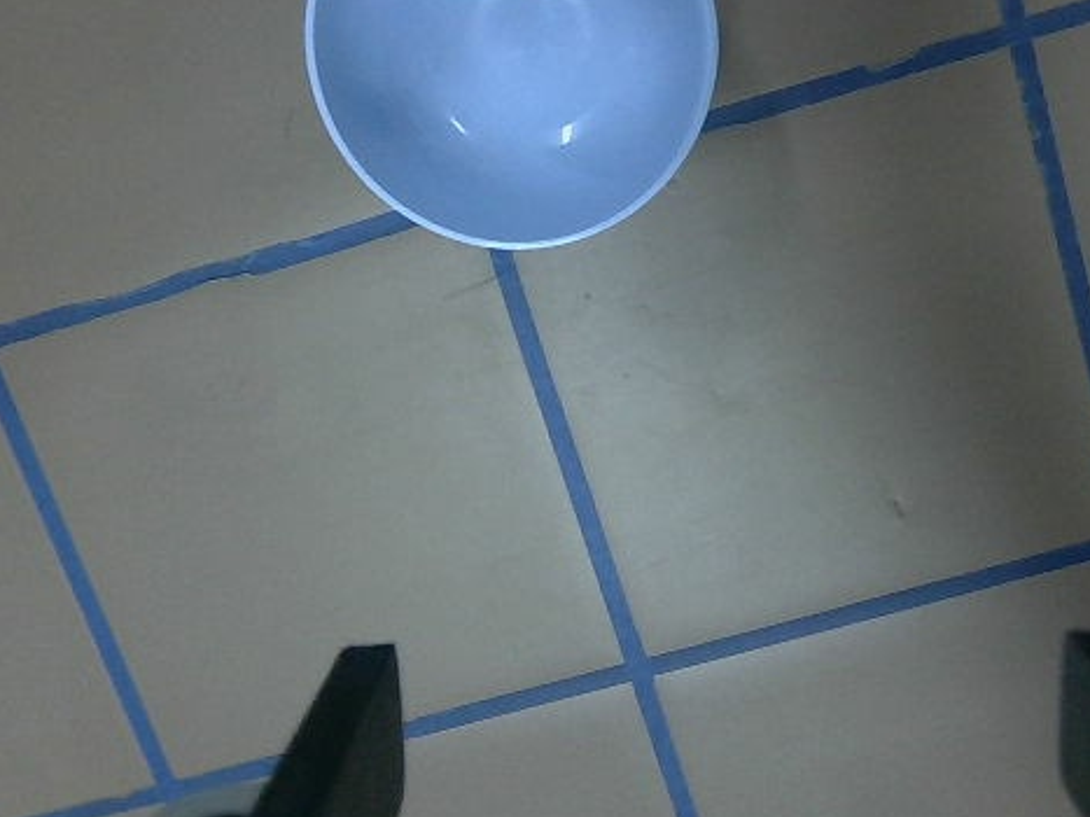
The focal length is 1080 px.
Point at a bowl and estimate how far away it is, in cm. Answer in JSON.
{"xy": [509, 8], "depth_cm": 45.1}
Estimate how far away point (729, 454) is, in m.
0.496
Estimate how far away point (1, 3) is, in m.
0.462
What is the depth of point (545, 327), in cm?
48.7
